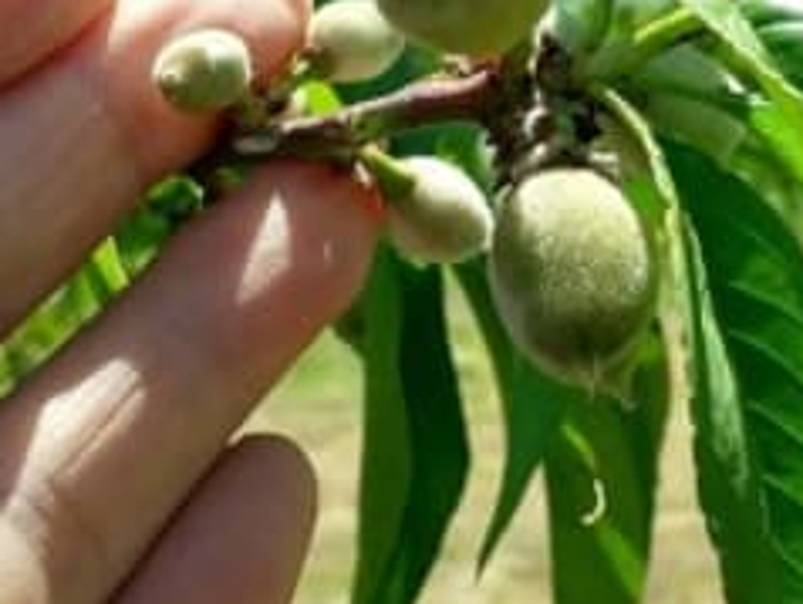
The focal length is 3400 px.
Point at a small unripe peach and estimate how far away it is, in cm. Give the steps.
Location: (571, 271)
Edge pixels: (558, 167), (588, 386)
Size in the image = √((588 - 558)² + (386 - 167)²) = 221 px
Actual size ≈ 2.0 cm
Depth = focal length × actual size / size in the image = 3400 × 2.0 / 221 = 30.8 cm
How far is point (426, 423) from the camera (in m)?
0.38
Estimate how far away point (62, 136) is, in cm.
36.3
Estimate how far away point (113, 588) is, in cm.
37.0
